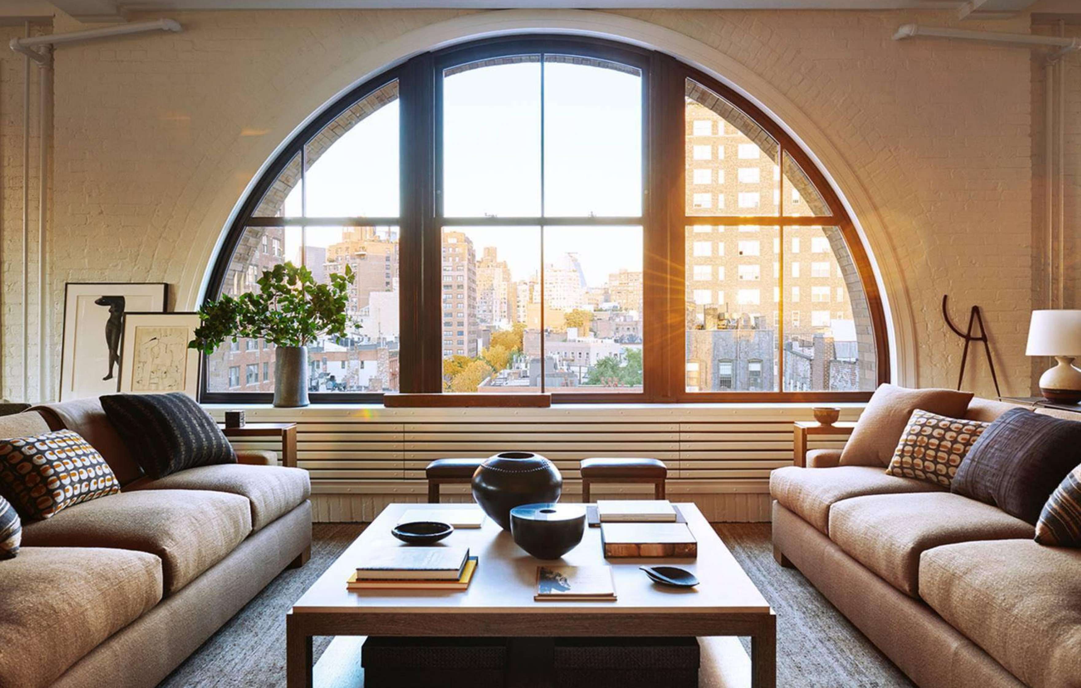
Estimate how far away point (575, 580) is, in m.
2.031
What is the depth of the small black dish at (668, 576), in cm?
210.2
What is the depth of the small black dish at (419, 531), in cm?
247.3
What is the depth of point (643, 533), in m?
2.488
